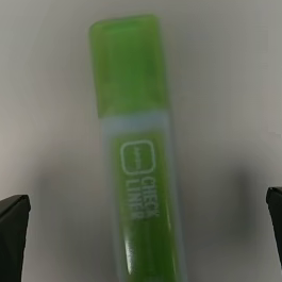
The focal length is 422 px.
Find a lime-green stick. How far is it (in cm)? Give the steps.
Position in the image: (142, 213)
Endpoints: (112, 176), (174, 169)
Apparent span = sqrt((174 - 112)^2 + (176 - 169)^2) = 62 px
Physical span: about 2.1 cm
Distance from the camera = focal length * physical span / apparent span = 422 * 2.1 / 62 = 14.3 cm
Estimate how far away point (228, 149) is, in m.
0.149
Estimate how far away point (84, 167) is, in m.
0.156
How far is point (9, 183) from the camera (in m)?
0.160
